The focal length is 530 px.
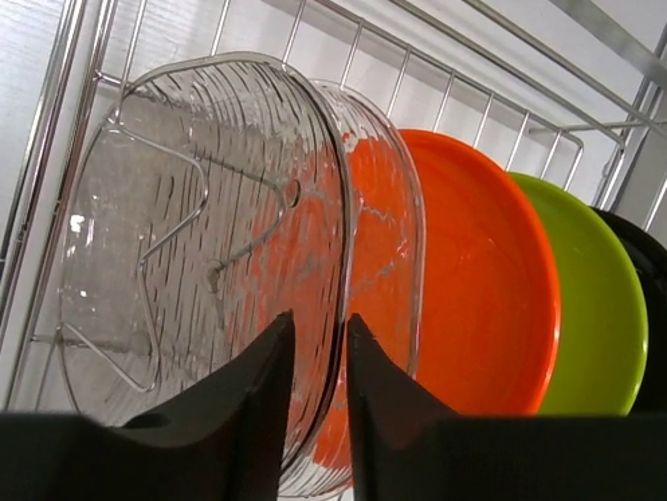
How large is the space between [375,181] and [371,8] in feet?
0.476

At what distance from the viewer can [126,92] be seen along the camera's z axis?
0.674ft

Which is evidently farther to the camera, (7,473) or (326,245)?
(326,245)

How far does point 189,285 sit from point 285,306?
48 mm

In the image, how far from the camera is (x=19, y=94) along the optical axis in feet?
0.683

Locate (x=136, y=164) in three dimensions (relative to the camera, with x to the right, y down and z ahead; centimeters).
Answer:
(-7.3, -3.2, 19.7)

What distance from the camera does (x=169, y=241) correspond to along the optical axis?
7.57 inches

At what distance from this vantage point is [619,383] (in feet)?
0.699

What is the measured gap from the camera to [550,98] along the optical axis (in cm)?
32.8

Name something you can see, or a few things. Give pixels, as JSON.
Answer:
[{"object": "silver wire rack", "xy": [623, 51]}, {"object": "clear round plastic plate", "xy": [180, 206]}]

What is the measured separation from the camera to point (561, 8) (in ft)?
0.626

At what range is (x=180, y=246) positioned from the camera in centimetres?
19.0

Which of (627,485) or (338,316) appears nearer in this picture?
(627,485)

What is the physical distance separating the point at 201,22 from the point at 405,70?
0.109 metres

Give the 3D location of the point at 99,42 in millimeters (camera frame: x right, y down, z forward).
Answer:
(-94, -84, 214)

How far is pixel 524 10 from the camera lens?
1.003ft

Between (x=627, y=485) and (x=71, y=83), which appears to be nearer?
(x=627, y=485)

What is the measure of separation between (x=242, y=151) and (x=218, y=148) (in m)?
0.011
